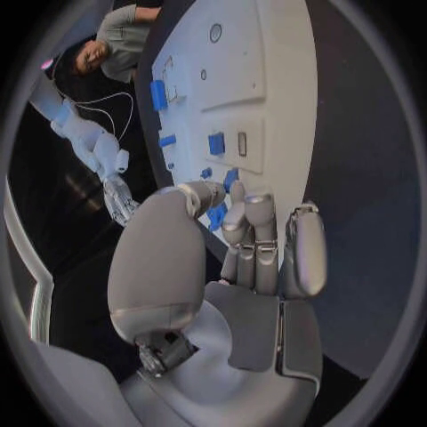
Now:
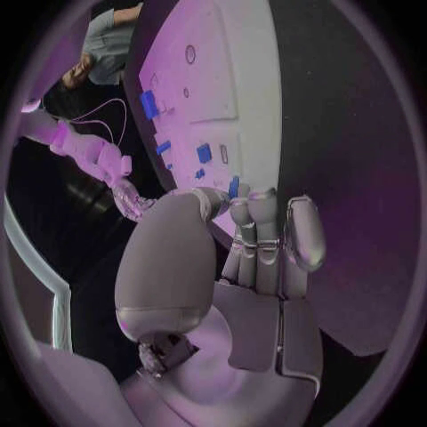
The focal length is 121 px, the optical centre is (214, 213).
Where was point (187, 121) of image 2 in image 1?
[199, 108]
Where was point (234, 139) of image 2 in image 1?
[257, 124]
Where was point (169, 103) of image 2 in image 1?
[181, 91]
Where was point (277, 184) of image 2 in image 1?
[307, 180]
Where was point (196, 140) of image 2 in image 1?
[207, 130]
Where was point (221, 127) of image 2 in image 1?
[241, 112]
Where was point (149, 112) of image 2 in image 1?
[156, 102]
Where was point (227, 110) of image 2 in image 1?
[253, 90]
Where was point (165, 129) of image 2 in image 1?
[172, 122]
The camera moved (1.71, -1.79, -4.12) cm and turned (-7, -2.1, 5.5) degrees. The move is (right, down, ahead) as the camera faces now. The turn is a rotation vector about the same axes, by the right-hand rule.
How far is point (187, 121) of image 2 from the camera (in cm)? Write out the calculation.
Same point in image 1: (199, 108)
Lens distortion: too large to triangulate
Depth ~ 19.0 cm
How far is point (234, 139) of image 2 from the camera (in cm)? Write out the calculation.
Same point in image 1: (257, 124)
Lens distortion: too large to triangulate
Depth ~ 14.0 cm
